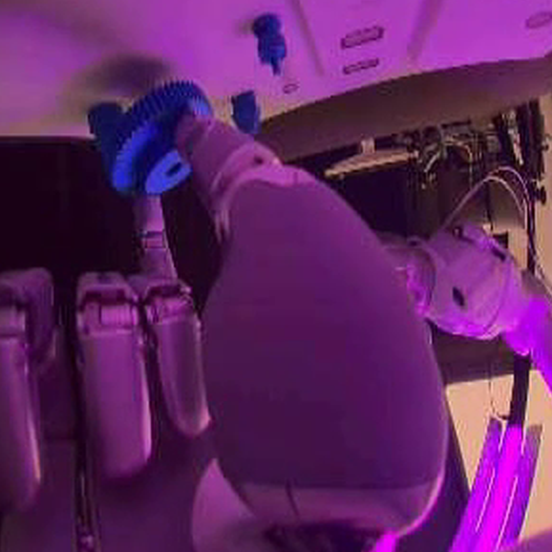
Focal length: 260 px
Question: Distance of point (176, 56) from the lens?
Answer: 0.103 m

